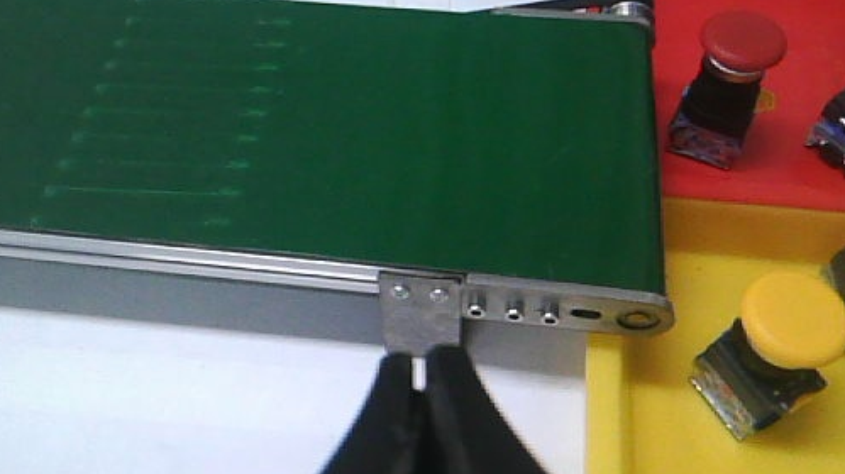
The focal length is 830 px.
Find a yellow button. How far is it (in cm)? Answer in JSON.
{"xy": [796, 319], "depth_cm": 29.5}
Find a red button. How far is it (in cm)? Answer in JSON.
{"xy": [744, 39], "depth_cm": 37.8}
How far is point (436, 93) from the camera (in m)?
0.375
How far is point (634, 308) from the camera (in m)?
0.312
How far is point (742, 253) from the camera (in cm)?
39.6
